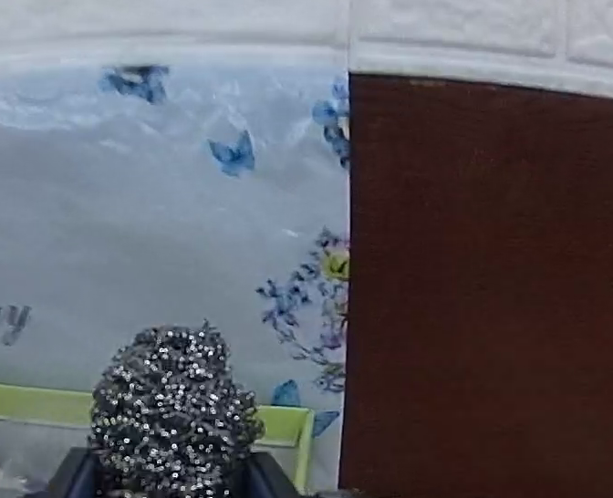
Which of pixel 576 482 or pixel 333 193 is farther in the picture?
pixel 576 482

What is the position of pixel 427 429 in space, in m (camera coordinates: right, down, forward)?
(0.061, 0.086, 0.322)

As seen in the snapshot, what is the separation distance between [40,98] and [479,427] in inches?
10.25

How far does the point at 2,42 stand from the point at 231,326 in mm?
181

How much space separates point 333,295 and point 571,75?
15.5 centimetres

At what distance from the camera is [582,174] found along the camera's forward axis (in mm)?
288

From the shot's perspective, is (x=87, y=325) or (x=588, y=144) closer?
(x=588, y=144)

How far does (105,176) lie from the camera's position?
0.295 meters

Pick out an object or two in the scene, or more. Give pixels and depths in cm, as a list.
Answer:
- steel-wool scourer (172, 459): 12.8 cm

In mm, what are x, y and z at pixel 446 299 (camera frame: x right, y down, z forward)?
(64, 22, 305)

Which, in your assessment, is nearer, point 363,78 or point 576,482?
point 363,78

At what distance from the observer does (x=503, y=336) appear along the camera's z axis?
30.8cm

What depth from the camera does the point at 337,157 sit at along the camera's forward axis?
289 millimetres

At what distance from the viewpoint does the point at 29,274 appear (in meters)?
0.308

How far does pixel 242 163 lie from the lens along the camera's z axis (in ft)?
0.957

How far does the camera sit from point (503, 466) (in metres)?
0.325

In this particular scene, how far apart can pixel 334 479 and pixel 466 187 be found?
157 millimetres

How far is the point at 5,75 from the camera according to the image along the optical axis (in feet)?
0.951
